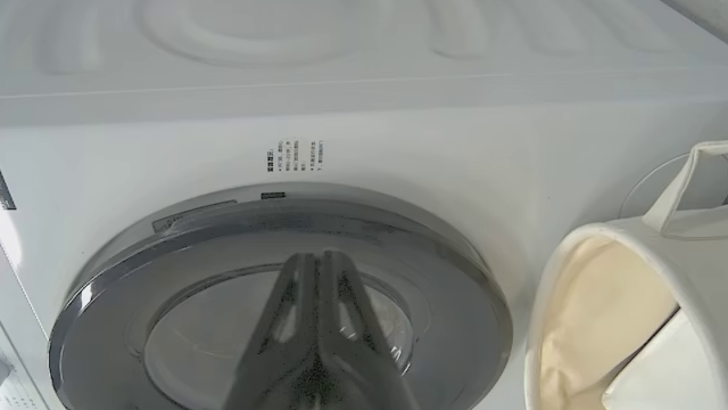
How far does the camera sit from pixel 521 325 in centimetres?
67.7

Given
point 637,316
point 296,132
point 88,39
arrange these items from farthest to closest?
point 637,316
point 88,39
point 296,132

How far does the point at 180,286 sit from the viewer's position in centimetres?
50.3

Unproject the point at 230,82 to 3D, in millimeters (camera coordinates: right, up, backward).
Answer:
(-115, 104, -470)

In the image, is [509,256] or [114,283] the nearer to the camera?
[114,283]

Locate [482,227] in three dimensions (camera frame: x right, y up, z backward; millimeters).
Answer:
(113, -21, -557)

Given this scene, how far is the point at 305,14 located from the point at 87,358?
0.42 meters

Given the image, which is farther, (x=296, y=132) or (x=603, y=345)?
(x=603, y=345)

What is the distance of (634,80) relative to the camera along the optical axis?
0.52 meters

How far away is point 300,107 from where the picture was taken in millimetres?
448

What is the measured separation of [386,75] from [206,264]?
0.748ft

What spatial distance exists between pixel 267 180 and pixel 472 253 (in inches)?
7.91

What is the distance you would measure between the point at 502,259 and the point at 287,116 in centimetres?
28.2

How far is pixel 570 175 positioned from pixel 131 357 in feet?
1.55

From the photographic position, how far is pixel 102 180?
0.44 meters

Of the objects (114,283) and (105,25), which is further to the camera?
(105,25)

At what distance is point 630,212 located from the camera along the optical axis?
22.85 inches

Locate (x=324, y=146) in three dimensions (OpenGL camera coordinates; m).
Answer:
(-0.033, 0.048, -0.462)

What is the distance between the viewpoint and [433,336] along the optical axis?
59.4 centimetres

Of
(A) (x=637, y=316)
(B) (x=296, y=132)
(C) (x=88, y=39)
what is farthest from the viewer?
(A) (x=637, y=316)

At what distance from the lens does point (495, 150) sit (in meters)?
0.50

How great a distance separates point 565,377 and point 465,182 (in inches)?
11.10

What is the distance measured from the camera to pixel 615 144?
0.52 m
